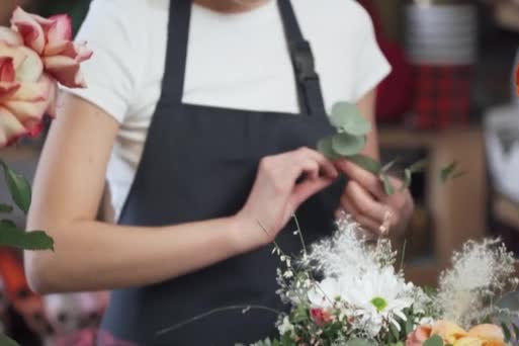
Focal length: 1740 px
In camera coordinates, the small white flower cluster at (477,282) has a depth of 1.66 meters.
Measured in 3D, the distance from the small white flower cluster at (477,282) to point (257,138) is 0.41 meters.
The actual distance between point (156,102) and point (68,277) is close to 0.22 meters.
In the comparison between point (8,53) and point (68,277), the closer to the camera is point (8,53).
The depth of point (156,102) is 1.92 meters.
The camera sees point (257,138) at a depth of 1.98 meters.
